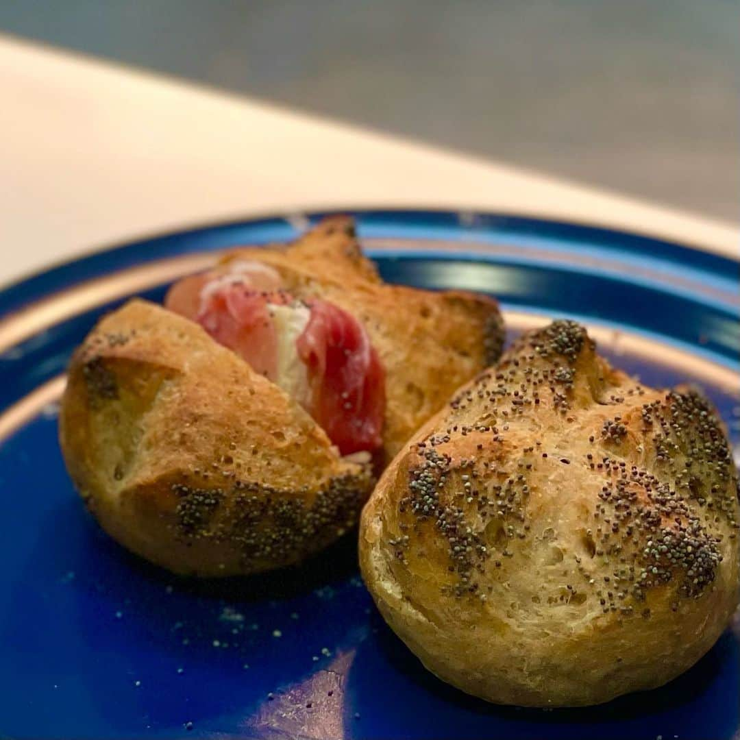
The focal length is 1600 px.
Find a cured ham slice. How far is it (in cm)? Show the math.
Position in the image: (294, 348)
Endpoints: (194, 275), (382, 417)
Size in the image = √((382 − 194)² + (417 − 275)²) = 236 px
True size ≈ 5.1 cm
Distance = focal length × true size ÷ size in the image = 1600 × 5.1 ÷ 236 = 34.6 cm
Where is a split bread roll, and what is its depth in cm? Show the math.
Position in the image: (247, 429)
Endpoints: (83, 494), (489, 299)
Size in the image = √((489 − 83)² + (494 − 299)²) = 450 px
True size ≈ 9.6 cm
Distance = focal length × true size ÷ size in the image = 1600 × 9.6 ÷ 450 = 34.1 cm
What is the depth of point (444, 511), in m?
0.304
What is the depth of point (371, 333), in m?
0.360
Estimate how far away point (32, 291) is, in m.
0.433
